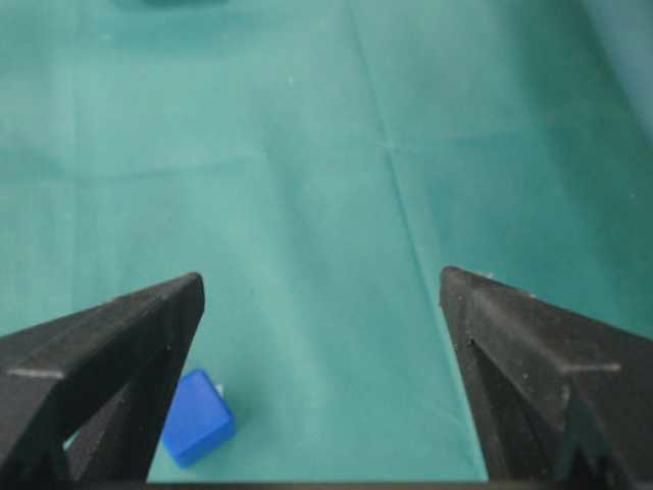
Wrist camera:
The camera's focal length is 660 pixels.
The estimated depth of point x=473, y=469 from the camera is 16.4 inches.
By my estimate, point x=222, y=314 is 17.6 inches from the camera.
Point x=497, y=156 has a depth from the camera of 20.4 inches.
Straight-line distance, point x=222, y=314 to point x=497, y=156: 9.7 inches.
From the viewpoint, point x=521, y=142 is farther than point x=643, y=342 by approximately 16.9 inches.
